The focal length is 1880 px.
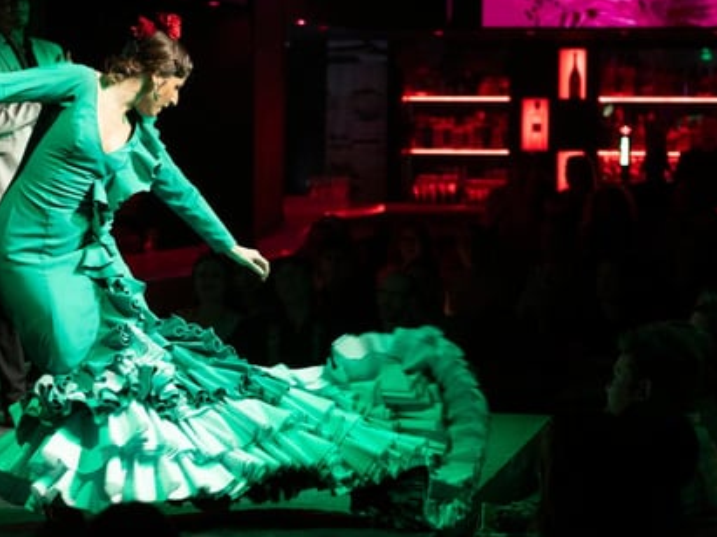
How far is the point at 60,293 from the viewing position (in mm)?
5428

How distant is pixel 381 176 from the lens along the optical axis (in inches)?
626

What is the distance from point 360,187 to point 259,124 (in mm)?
3074

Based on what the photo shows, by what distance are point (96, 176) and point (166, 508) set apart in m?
1.13

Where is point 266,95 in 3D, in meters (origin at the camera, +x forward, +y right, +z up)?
(13.10, -0.64, 1.21)

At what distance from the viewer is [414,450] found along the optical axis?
5452 mm

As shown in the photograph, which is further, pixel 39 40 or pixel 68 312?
pixel 39 40

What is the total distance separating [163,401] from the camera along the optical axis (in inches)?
208

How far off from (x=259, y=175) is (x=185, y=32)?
49.9 inches

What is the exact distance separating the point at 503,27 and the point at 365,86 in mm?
1826

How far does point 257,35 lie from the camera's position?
503 inches

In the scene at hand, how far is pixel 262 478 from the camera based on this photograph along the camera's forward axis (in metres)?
5.31

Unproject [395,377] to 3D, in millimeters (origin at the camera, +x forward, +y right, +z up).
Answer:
(5600, 109, -324)

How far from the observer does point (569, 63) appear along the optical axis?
15.6 metres

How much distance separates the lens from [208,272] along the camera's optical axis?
749 centimetres

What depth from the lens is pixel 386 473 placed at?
5429 mm

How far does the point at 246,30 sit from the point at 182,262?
2244 mm

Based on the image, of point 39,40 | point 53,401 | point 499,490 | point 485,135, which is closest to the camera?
point 53,401

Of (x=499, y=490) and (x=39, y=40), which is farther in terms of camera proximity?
(x=39, y=40)

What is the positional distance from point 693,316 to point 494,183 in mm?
8937

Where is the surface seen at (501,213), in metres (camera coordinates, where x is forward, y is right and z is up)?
(10.99, 0.83, 0.32)

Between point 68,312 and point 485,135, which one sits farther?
point 485,135

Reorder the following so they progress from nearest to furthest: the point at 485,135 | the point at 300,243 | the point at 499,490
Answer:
the point at 499,490 < the point at 300,243 < the point at 485,135
